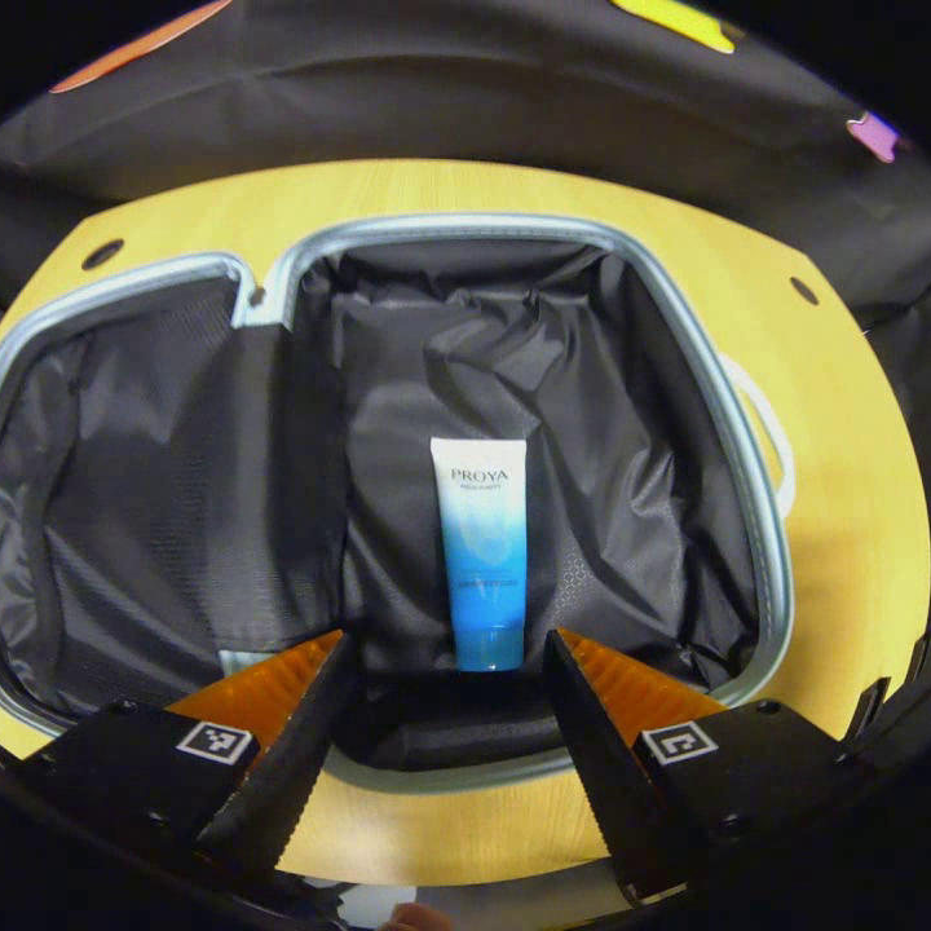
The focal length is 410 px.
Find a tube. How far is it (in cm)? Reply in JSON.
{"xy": [475, 463], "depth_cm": 19.6}
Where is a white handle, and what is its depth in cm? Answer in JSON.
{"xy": [745, 383], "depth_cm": 29.0}
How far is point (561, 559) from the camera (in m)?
0.207
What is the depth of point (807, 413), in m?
0.294
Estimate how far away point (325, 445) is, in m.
0.191
